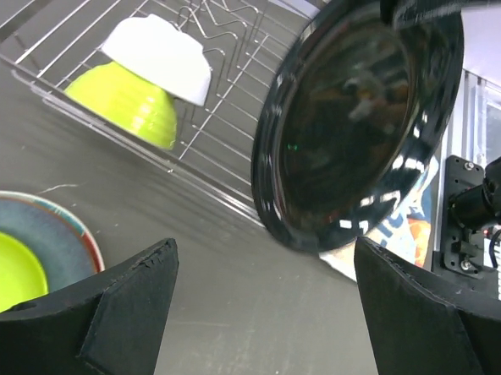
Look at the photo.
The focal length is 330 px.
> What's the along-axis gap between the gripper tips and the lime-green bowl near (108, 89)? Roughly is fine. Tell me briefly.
Close to 7 in.
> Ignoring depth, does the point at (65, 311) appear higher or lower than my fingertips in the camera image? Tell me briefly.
In the camera image, the point at (65, 311) appears lower than the fingertips.
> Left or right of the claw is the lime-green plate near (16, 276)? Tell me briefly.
Left, I think.
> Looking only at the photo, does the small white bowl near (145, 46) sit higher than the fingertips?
Yes.
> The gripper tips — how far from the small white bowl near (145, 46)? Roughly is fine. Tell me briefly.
9 in away.
